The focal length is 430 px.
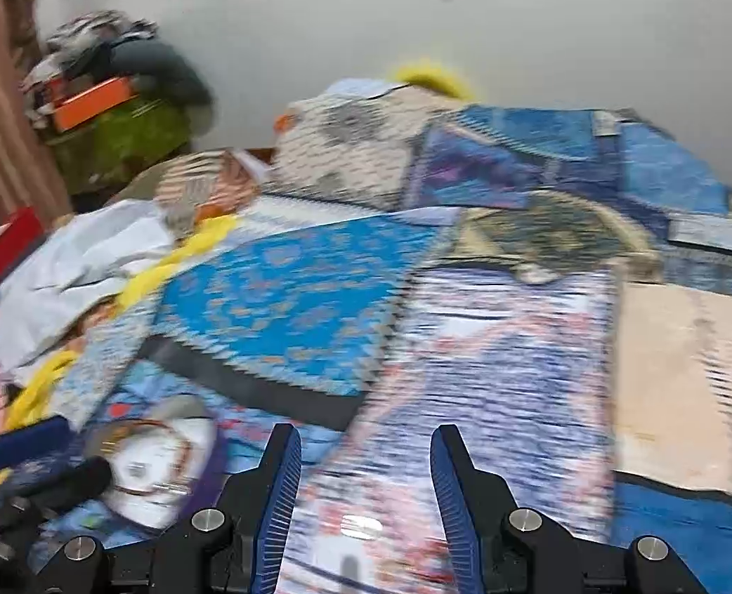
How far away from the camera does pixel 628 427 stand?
213mm

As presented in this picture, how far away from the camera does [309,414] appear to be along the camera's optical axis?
0.284 meters

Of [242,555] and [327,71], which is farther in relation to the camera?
[327,71]

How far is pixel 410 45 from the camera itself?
127.7cm

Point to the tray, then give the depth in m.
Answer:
[157, 479], 0.225 m

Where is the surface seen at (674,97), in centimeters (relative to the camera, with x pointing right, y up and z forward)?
(102.0, 69.1, 106.2)

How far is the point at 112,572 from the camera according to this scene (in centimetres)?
5.9

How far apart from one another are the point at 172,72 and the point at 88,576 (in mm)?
1731

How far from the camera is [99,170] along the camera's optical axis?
1.374 m

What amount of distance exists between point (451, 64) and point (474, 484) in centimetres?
147.3

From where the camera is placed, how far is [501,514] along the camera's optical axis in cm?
7.7

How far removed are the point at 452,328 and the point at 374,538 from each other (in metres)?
0.176

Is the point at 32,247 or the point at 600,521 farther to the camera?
the point at 32,247

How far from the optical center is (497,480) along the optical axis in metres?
0.089

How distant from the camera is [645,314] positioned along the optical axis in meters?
0.284

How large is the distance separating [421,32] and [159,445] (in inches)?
55.93

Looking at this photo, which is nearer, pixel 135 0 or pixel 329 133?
pixel 329 133

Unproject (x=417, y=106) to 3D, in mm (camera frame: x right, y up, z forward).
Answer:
(87, 323, 679)
